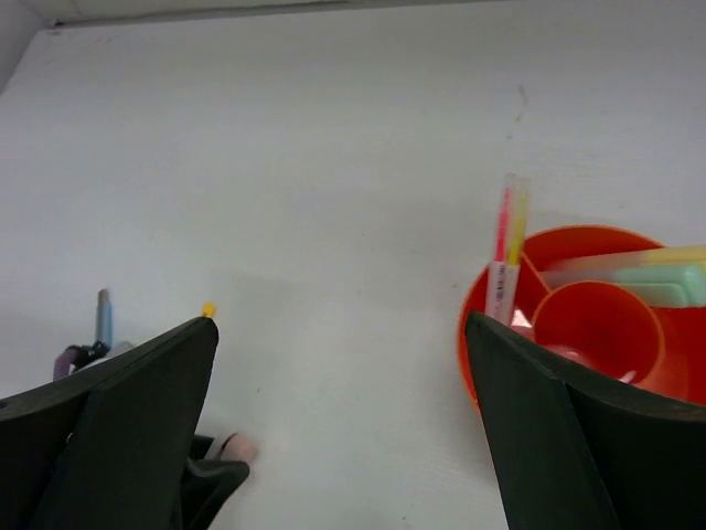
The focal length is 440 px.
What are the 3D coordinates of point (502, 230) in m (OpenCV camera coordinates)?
(0.091, -0.023, 0.268)

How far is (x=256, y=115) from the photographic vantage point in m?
0.523

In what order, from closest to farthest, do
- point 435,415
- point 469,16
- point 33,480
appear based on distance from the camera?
point 33,480 → point 435,415 → point 469,16

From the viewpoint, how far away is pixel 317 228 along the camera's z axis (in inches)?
17.51

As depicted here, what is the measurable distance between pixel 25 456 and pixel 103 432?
1.9cm

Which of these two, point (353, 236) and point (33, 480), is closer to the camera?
point (33, 480)

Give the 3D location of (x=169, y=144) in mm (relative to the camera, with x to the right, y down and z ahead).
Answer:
(-238, -159, 556)

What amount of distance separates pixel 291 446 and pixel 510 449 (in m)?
0.308

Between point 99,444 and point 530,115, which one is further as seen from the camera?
point 530,115

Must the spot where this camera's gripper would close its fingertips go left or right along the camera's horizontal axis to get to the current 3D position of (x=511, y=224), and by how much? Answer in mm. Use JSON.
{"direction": "right", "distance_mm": 101}

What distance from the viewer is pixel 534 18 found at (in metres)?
0.442

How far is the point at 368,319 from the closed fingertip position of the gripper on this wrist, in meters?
0.249

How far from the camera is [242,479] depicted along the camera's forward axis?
0.349 meters

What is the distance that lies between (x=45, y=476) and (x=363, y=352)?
0.327 meters

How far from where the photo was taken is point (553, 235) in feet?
0.914

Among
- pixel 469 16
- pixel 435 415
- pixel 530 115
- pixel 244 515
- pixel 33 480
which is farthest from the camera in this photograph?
pixel 469 16

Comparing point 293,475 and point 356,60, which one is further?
point 356,60

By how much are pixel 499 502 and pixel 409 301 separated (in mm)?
169

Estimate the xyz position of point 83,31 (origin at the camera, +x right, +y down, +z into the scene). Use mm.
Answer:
(-449, -390, 712)

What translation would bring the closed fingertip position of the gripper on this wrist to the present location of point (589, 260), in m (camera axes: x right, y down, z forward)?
(0.158, -0.024, 0.133)

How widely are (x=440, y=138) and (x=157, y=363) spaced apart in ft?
1.262

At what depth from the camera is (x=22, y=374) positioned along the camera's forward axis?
50.9 cm

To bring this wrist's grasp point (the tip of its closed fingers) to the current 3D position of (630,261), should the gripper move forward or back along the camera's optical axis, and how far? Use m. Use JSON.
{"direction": "forward", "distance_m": 0.104}

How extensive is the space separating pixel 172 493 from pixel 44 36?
920 millimetres

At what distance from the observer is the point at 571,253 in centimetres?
28.8

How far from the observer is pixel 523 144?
403 millimetres

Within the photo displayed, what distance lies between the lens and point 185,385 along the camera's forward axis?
0.123 m
